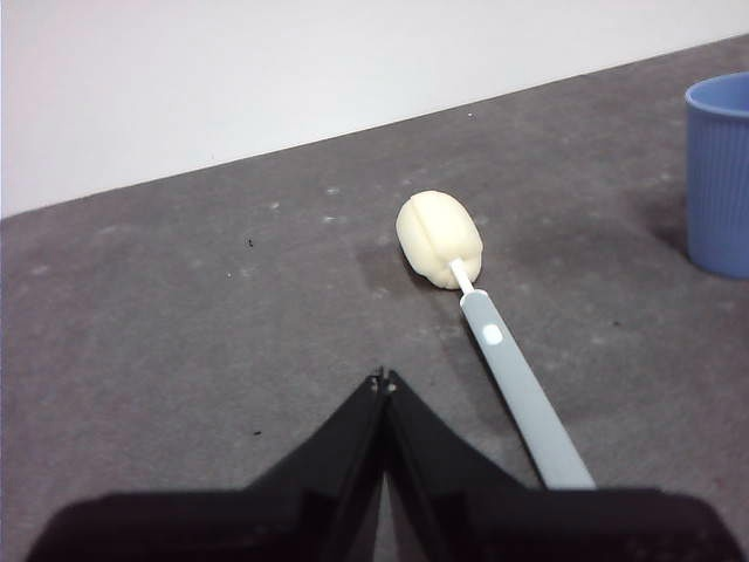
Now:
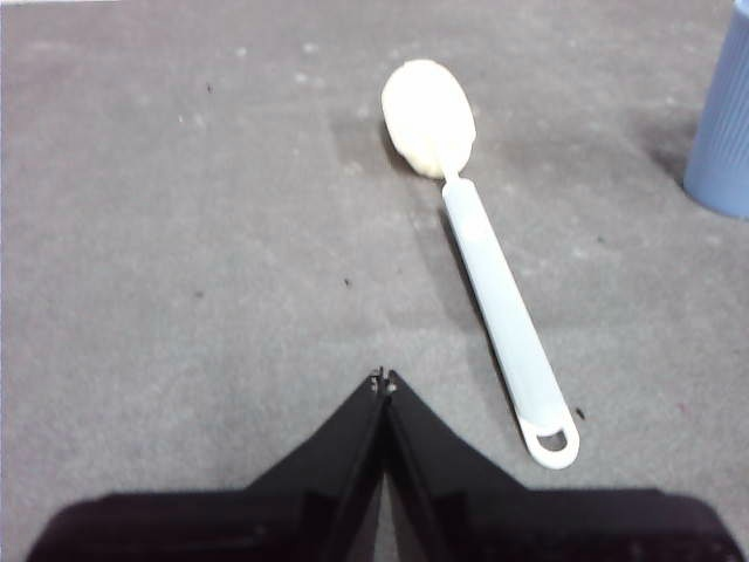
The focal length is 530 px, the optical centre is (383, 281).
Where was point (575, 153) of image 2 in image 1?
[581, 244]
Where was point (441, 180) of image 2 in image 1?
[459, 290]
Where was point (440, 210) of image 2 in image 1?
[462, 318]
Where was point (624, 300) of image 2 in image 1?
[647, 380]
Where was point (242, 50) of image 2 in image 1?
[276, 204]
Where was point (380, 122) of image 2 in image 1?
[398, 246]
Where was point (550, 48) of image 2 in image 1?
[545, 149]
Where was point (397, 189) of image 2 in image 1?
[421, 305]
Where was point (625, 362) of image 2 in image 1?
[657, 442]
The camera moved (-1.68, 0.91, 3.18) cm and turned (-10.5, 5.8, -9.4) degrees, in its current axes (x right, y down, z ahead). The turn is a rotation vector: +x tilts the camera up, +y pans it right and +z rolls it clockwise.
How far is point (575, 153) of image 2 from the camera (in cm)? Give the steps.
Match in image 1: (581, 244)
Lens distortion: small
Corrected for the turn = (581, 244) rotated by (10.5, -5.8, 9.4) degrees = (537, 176)
Shift in x = 537 - 575 = -38 px
Pixels from centre = 537 - 383 = 154 px
Depth = (focal length × move right - pixels from centre × move ahead) / shift = (530 × (-1.68) - 154 × 3.18) / (-38) = (-890.4 - 489.72) / (-38) = -1380.12 / (-38) = 36.3 cm
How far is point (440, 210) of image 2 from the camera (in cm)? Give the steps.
Match in image 1: (462, 318)
Lens distortion: small
Corrected for the turn = (462, 318) rotated by (10.5, -5.8, 9.4) degrees = (409, 229)
Shift in x = 409 - 440 = -31 px
Pixels from centre = 409 - 383 = 26 px
Depth = (focal length × move right - pixels from centre × move ahead) / shift = (530 × (-1.68) - 26 × 3.18) / (-31) = (-890.4 - 82.68) / (-31) = -973.08 / (-31) = 31.4 cm
